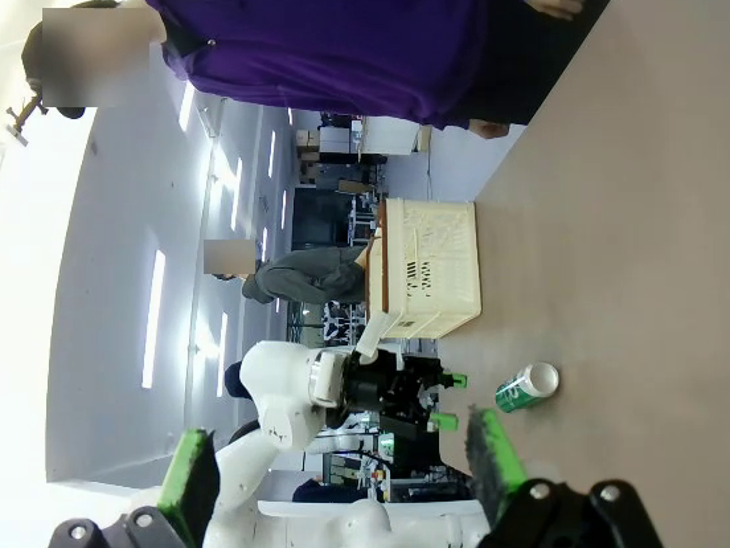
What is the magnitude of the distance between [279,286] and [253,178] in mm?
3152

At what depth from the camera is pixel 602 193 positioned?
519 mm

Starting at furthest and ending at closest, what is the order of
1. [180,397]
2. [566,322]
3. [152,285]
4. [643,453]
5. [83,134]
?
1. [180,397]
2. [152,285]
3. [83,134]
4. [566,322]
5. [643,453]

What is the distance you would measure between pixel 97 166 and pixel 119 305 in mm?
842

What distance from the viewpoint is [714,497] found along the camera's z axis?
11.50 inches

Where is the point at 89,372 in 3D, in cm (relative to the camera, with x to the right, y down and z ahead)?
(-149.3, 52.1, 226.9)

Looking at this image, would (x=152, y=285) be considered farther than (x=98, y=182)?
Yes

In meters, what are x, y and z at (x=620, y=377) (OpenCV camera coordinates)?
(0.281, 0.110, 0.467)

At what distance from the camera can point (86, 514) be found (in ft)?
5.422

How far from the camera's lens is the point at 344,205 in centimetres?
542.4

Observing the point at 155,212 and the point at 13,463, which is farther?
the point at 155,212

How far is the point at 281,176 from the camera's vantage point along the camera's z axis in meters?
5.244

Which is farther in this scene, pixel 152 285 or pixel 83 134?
pixel 152 285

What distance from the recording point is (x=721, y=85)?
301mm

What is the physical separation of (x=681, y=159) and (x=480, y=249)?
24.66 inches

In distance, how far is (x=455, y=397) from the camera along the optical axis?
3.810ft

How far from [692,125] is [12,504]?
8.521 ft

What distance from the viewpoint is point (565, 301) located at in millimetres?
614

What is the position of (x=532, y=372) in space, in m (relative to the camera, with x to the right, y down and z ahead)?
(0.236, 0.136, 0.638)

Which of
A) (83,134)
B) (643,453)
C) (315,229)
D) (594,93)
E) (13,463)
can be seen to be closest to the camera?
(643,453)

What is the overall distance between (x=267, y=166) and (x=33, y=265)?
133.19 inches

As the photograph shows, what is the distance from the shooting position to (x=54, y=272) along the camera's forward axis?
6.485ft

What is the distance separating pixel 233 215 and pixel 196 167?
3.044ft
